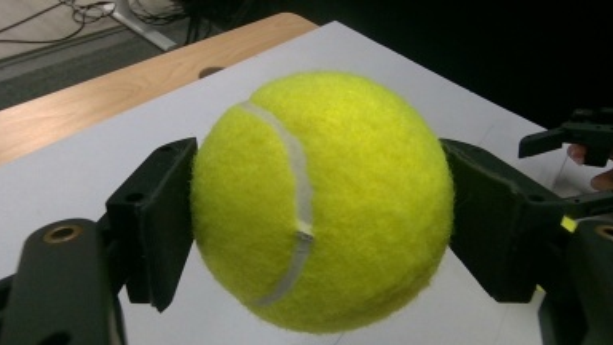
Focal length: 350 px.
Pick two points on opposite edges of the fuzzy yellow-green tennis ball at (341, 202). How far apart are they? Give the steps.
True span ≈ 6.6 cm
Endpoints: (192, 202), (452, 202)
Span in pixels = 452 - 192 = 260 px
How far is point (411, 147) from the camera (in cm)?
7.8
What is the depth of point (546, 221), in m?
0.075
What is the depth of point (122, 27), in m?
1.831
